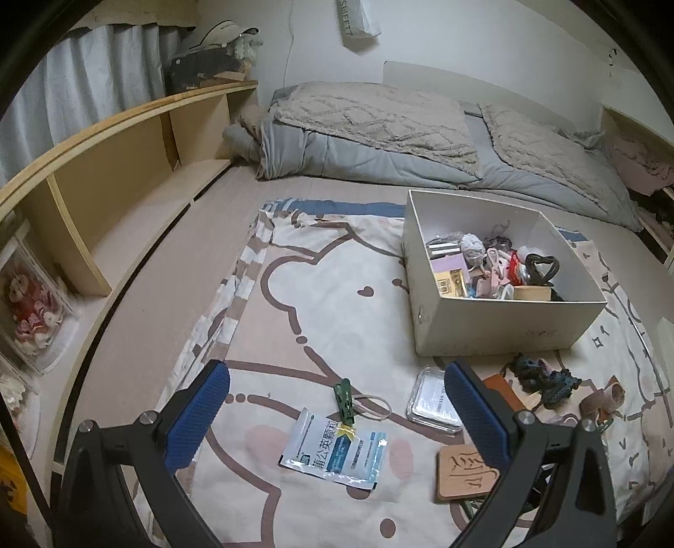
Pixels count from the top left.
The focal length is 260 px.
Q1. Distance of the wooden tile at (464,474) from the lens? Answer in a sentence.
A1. In camera coordinates, the wooden tile at (464,474) has a depth of 18.8 cm.

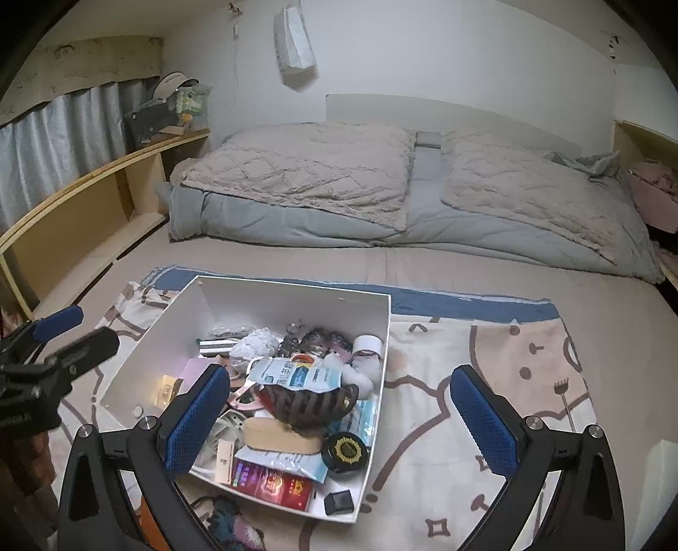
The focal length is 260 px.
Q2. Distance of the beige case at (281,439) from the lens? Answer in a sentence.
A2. In camera coordinates, the beige case at (281,439) has a depth of 23.4 cm.

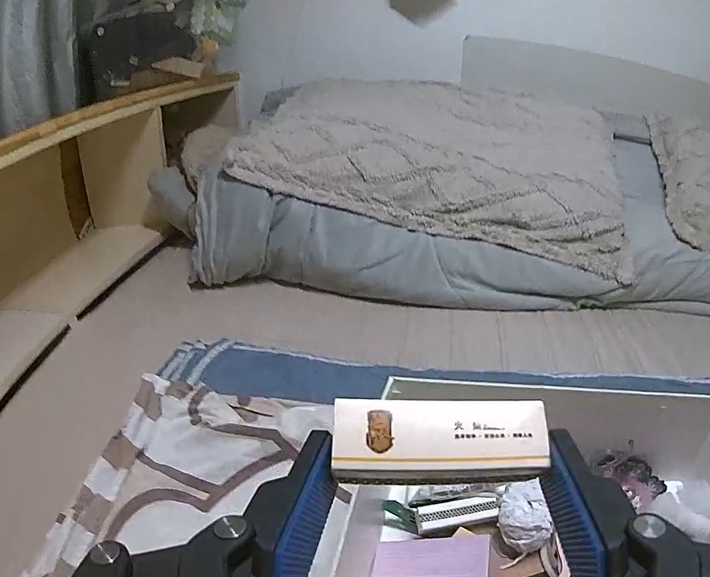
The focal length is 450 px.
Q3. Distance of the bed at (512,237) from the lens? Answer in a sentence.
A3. In camera coordinates, the bed at (512,237) has a depth of 66.2 cm.

